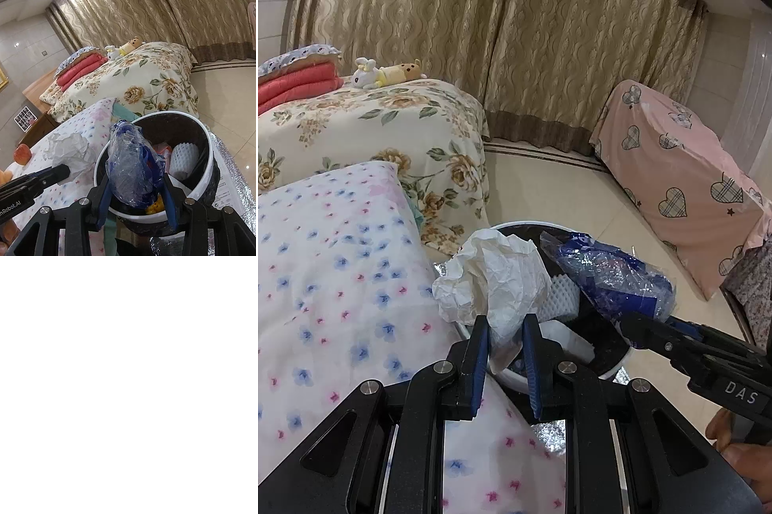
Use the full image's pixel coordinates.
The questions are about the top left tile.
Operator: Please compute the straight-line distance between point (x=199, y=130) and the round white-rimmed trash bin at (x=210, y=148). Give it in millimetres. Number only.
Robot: 47
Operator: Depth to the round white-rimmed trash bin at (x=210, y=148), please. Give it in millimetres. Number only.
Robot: 151
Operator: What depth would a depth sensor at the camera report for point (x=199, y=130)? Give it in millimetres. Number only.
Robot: 192
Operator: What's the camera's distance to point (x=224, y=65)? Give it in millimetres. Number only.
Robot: 1225
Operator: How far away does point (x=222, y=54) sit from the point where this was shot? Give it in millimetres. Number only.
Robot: 1271
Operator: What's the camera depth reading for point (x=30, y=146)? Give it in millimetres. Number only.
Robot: 1212
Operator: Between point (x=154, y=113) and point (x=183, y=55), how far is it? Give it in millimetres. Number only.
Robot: 1189
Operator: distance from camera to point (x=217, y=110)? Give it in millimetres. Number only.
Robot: 793
